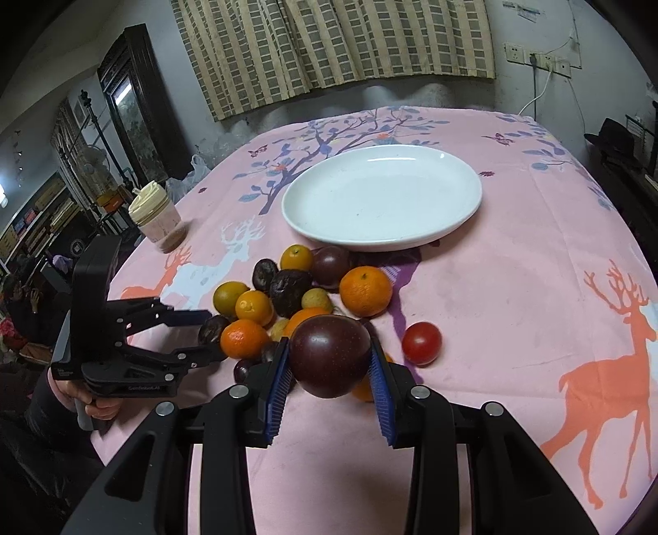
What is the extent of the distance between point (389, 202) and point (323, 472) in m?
0.298

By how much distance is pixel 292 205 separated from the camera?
324 mm

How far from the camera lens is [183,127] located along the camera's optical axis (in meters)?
1.278

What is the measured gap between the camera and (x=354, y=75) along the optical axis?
2.554 feet

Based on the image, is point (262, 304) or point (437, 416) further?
point (262, 304)

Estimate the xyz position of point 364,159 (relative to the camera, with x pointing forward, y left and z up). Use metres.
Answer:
(0.385, -0.056, 0.200)

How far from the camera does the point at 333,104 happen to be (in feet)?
3.279

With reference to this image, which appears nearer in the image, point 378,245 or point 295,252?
point 378,245

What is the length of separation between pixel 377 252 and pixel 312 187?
0.172 meters

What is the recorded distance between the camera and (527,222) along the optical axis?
0.224 metres

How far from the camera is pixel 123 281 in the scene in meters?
0.391

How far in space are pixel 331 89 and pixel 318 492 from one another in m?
1.317

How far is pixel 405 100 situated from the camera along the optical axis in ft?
2.907

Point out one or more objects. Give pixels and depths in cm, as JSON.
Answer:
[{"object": "dark red plum", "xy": [329, 356], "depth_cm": 10.0}, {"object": "cream lid", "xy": [149, 200], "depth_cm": 33.8}, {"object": "cherry tomato", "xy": [422, 343], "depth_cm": 16.2}]

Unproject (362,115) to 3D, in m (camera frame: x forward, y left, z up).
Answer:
(0.611, -0.091, 0.472)

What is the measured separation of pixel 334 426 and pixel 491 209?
0.946ft

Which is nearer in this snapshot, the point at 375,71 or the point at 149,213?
the point at 149,213

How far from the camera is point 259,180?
48.4cm
